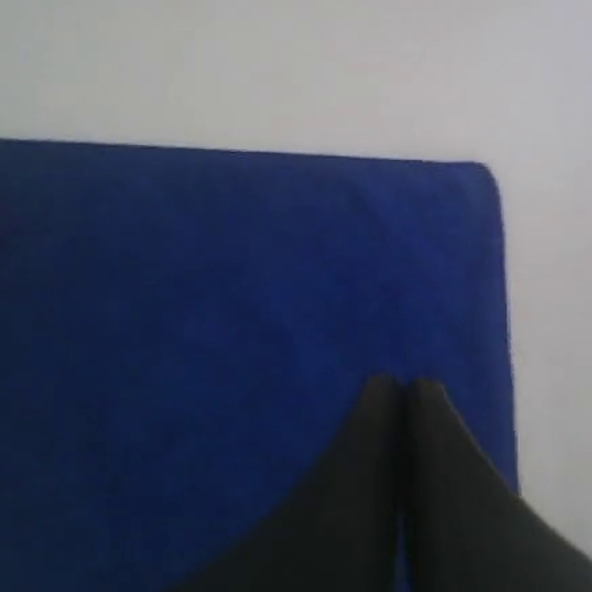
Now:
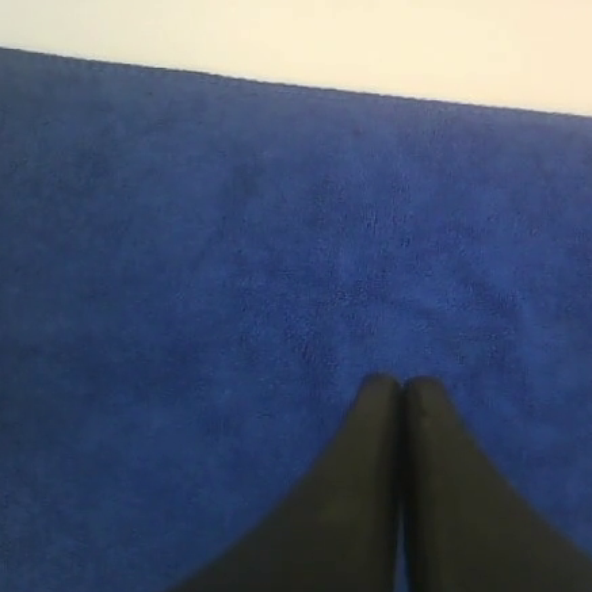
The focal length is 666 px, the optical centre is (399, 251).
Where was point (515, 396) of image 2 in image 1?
[292, 414]
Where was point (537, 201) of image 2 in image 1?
[302, 234]
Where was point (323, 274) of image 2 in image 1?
[93, 324]
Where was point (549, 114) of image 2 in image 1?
[308, 155]
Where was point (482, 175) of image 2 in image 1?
[249, 215]
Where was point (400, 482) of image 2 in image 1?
on the gripper
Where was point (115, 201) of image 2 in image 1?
out of view
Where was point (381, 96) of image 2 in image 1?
[144, 148]
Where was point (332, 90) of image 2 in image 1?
[93, 144]
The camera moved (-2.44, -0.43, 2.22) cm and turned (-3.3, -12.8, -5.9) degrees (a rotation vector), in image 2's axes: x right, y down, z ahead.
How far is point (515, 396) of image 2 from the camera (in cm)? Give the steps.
Match in image 1: (292, 414)
Lens distortion: small
Corrected for the turn = (292, 414) rotated by (3.3, 12.8, 5.9) degrees = (428, 368)
Shift in x = 428 - 515 = -87 px
Pixels from centre = 428 - 399 = 29 px
Depth = (focal length * move right - pixels from centre * move ahead) / shift = (666 * (-2.44) - 29 * 2.22) / (-87) = (-1625.04 - 64.38) / (-87) = -1689.42 / (-87) = 19.4 cm
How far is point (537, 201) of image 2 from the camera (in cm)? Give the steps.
Match in image 1: (302, 234)
Lens distortion: small
Corrected for the turn = (302, 234) rotated by (3.3, 12.8, 5.9) degrees = (456, 193)
Shift in x = 456 - 537 = -81 px
Pixels from centre = 456 - 399 = 57 px
Depth = (focal length * move right - pixels from centre * move ahead) / shift = (666 * (-2.44) - 57 * 2.22) / (-81) = (-1625.04 - 126.54) / (-81) = -1751.58 / (-81) = 21.6 cm
